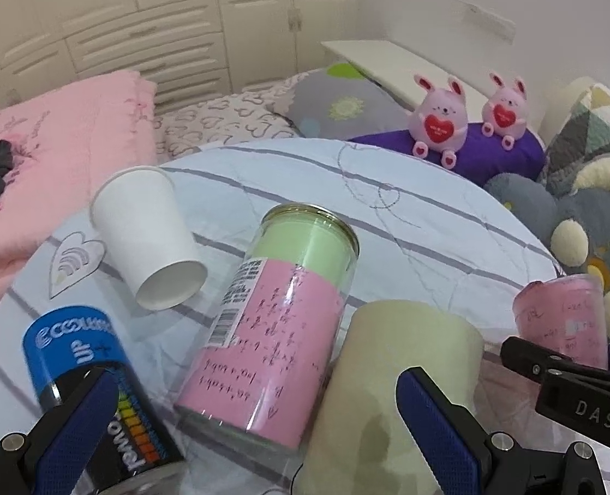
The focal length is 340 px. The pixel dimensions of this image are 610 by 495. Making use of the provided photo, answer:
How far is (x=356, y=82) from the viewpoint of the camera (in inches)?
42.77

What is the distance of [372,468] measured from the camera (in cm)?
11.1

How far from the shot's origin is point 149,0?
118.2 centimetres

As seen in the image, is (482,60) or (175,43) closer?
(482,60)

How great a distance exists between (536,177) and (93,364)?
933 mm

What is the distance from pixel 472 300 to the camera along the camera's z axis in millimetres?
233

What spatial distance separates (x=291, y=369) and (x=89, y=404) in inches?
3.45

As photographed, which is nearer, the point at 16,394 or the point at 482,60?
the point at 16,394

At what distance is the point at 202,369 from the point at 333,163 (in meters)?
0.246

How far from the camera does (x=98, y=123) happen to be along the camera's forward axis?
78.1cm

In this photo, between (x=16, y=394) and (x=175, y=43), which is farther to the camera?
(x=175, y=43)

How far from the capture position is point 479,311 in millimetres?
227

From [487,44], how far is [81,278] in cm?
140.4

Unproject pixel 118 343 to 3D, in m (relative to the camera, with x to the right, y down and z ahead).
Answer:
(-0.107, 0.055, 0.167)

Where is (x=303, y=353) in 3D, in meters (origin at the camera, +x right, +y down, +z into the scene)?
(0.000, 0.048, 0.149)

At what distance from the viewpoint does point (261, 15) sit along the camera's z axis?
4.836ft

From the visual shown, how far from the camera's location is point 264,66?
1.701 metres
